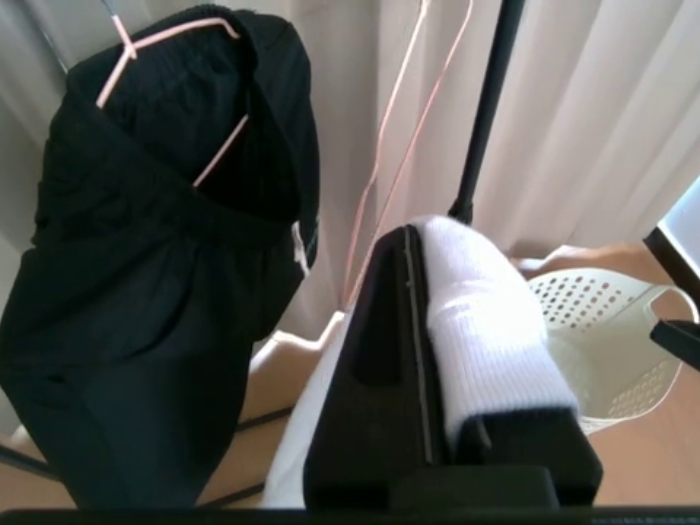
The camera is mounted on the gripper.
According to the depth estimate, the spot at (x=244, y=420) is 130.5 cm from the camera.
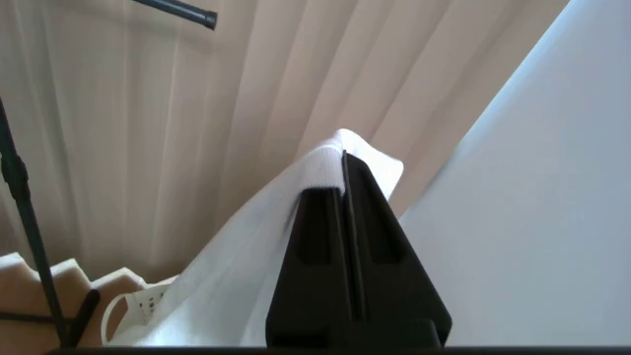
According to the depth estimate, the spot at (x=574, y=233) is 56.5 cm from the camera.
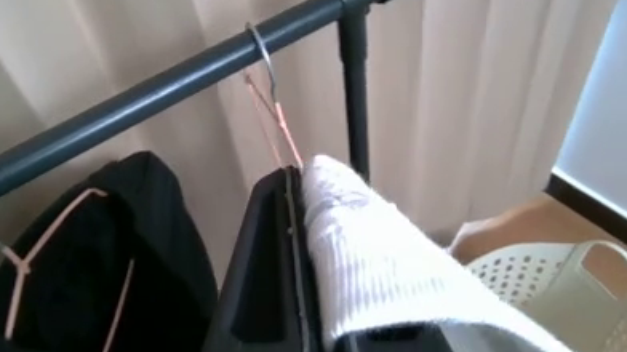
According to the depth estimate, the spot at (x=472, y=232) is 160.2 cm from the camera.
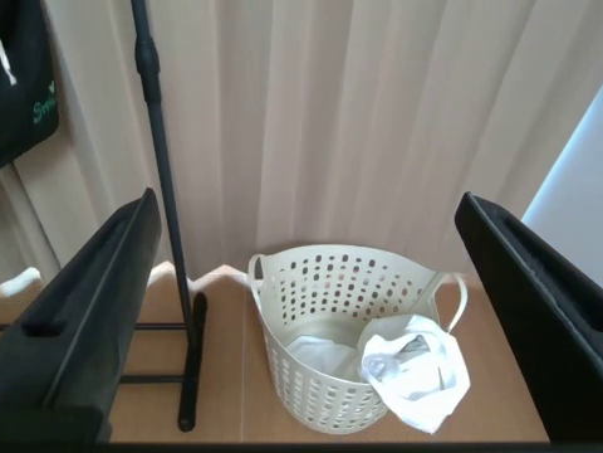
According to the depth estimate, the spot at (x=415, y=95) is 94.7 cm from the camera.
